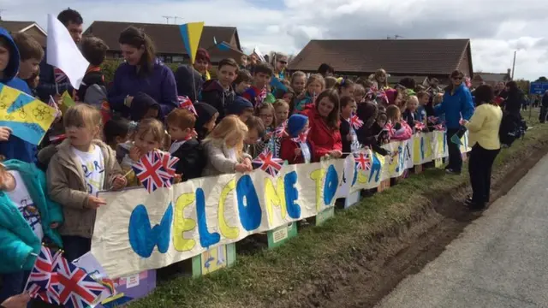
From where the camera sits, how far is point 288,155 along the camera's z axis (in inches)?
228

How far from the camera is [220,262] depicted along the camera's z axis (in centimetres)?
436

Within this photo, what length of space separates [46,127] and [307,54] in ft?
175

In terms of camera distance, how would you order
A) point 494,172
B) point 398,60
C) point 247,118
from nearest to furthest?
point 247,118, point 494,172, point 398,60

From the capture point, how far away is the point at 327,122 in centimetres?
629

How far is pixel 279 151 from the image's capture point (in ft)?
19.3

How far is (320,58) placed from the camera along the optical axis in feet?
176

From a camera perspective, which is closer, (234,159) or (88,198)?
(88,198)

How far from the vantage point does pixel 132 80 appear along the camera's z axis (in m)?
4.53

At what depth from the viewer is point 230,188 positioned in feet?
14.6

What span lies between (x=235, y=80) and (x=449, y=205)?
4620mm

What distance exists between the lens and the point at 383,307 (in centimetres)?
435

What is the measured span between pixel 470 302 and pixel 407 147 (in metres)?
4.72

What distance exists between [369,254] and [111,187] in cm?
334

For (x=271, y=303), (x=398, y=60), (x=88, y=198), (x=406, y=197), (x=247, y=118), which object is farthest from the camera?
(x=398, y=60)

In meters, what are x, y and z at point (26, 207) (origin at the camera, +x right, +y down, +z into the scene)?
(-1.62, 0.35, 2.97)

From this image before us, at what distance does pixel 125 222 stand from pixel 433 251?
417cm

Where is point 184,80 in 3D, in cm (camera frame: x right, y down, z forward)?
(-106, -86, 537)

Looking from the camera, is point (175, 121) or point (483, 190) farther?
point (483, 190)

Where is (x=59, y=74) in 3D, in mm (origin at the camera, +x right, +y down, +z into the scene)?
(-2020, -754, 4285)

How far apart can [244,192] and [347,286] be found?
1.48 meters

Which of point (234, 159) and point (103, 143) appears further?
point (234, 159)

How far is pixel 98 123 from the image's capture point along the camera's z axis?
325cm
